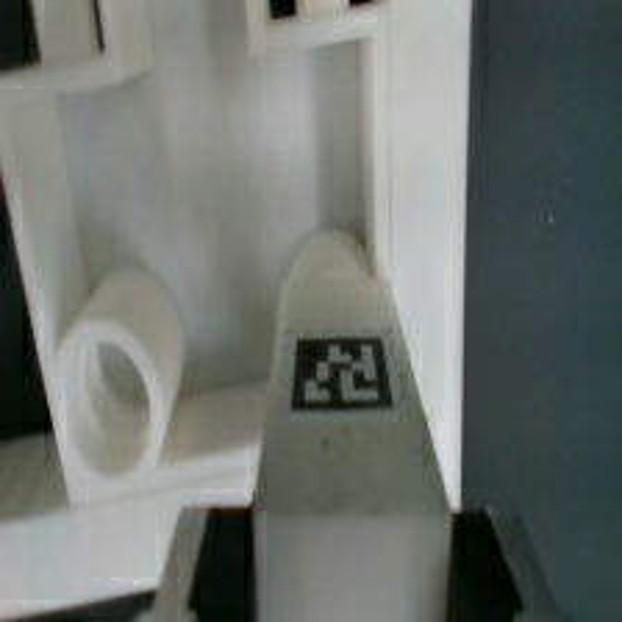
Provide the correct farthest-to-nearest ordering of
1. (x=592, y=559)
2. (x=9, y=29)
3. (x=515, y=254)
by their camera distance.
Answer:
(x=592, y=559) → (x=515, y=254) → (x=9, y=29)

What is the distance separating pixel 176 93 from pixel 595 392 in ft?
0.547

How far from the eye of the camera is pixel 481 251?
0.157 meters

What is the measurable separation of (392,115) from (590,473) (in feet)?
0.424

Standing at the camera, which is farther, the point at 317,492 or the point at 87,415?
the point at 87,415

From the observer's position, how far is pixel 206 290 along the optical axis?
6.02 inches

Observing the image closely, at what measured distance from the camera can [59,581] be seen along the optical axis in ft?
0.468

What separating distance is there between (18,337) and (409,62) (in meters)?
0.141

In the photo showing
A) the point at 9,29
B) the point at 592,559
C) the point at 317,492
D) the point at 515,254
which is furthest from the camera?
the point at 592,559

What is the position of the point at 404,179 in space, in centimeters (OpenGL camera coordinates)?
(2.4, 2.0, -12.1)

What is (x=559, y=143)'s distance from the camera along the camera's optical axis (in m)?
0.151

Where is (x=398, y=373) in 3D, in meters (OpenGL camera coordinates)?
(0.016, -0.007, -0.086)

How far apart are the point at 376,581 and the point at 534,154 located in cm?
11.8

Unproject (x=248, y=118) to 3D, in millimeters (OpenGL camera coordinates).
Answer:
(-22, 34, -142)

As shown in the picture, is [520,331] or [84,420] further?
[520,331]

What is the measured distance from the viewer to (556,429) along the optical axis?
0.571 feet

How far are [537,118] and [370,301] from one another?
0.275 ft

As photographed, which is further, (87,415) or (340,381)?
(87,415)

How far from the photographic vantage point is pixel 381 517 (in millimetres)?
66

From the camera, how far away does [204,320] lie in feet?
0.509

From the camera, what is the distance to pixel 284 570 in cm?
6.8

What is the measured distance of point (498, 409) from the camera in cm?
17.1
